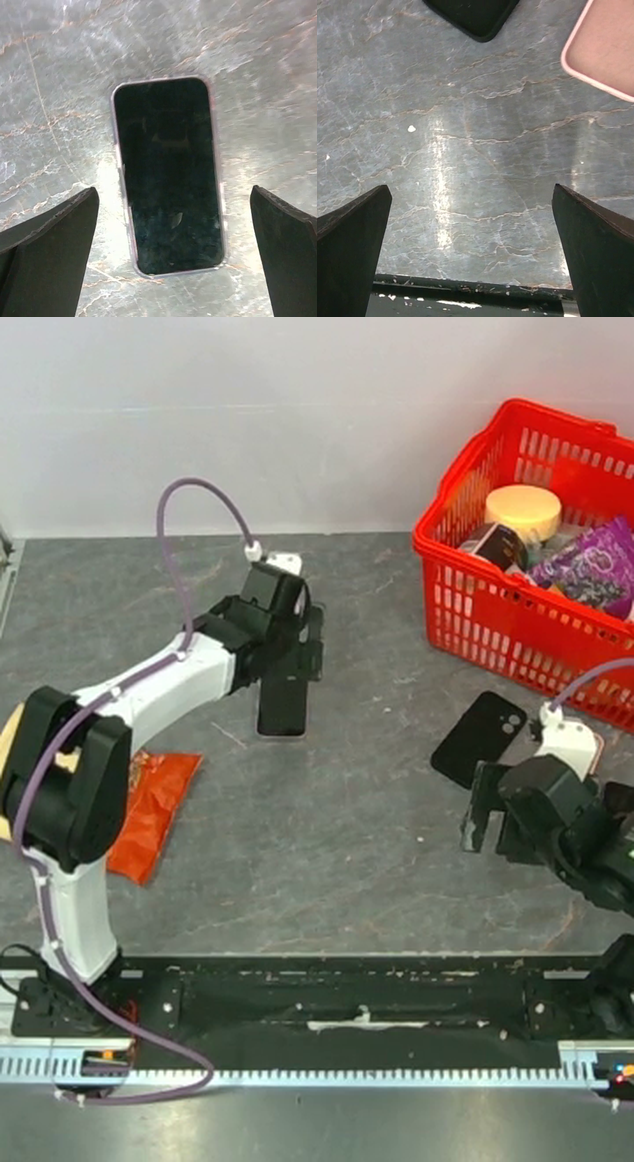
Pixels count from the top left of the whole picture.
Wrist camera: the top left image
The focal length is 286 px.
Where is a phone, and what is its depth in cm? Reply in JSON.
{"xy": [168, 175], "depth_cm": 21.5}
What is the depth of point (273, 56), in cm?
21.4
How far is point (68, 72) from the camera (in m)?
0.211
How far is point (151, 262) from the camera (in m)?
0.223
